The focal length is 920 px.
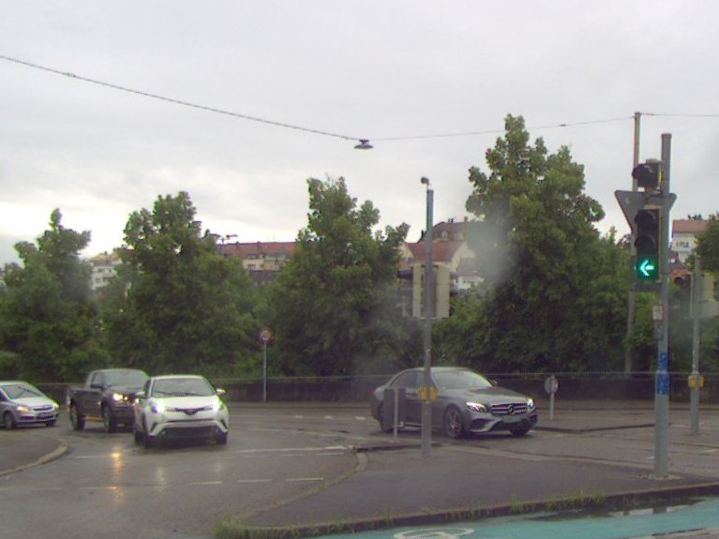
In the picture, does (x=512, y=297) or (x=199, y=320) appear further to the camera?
(x=199, y=320)

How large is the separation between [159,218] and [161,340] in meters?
5.80

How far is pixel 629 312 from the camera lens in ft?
101

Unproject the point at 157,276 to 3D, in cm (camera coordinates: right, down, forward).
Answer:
(-968, 35, 4523)

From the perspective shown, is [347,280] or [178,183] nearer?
[347,280]

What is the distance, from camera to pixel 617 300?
31.7 metres

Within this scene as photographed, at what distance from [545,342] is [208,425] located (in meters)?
16.8

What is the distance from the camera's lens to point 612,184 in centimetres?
1105

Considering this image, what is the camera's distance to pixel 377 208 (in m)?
41.3

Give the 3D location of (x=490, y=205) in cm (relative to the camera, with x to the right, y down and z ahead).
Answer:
(496, -228, 3457)

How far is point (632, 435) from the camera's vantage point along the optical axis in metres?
16.9

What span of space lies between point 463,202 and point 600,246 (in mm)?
5646

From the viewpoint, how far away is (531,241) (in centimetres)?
3196

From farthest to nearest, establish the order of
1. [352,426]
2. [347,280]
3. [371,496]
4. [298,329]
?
[298,329], [347,280], [352,426], [371,496]

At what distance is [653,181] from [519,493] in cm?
416

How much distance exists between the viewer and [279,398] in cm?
3703

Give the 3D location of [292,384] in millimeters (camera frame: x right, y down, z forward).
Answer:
(-2821, 4737, 39222)

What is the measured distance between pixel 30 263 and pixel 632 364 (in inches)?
1240

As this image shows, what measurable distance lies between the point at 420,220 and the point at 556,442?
4467mm

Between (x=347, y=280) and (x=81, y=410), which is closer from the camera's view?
(x=81, y=410)

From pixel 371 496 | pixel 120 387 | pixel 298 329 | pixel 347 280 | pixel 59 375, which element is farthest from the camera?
pixel 59 375

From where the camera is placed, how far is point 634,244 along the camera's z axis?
35.5 ft

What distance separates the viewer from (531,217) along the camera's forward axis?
1254 inches
